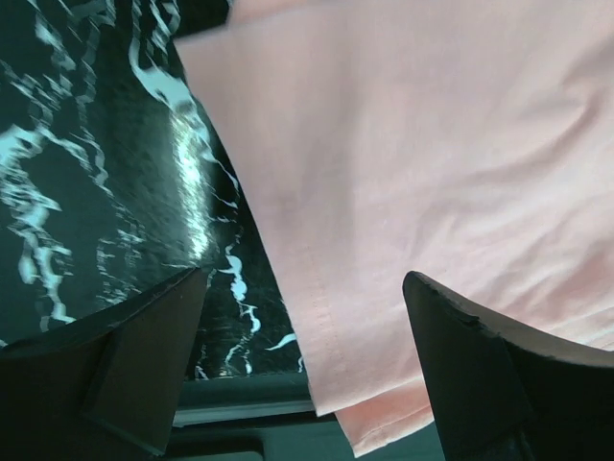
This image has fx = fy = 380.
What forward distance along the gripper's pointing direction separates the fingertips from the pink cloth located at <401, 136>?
3.4 in forward.
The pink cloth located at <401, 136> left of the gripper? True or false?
False.
